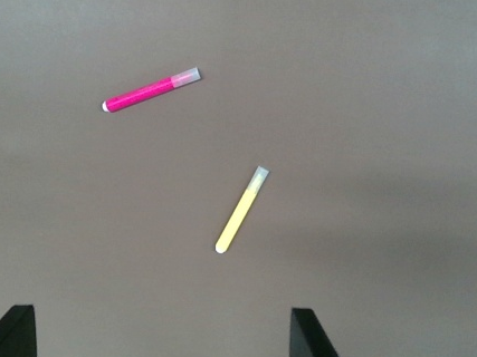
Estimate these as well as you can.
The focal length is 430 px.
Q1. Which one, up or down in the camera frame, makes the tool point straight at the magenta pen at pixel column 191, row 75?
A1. Up.

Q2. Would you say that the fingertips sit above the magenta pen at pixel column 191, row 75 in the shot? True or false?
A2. False.

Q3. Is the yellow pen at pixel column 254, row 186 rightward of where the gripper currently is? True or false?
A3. True.

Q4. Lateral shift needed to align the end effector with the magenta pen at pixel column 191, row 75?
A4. Right 9 mm.

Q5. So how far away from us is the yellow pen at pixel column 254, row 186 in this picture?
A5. 579 mm.

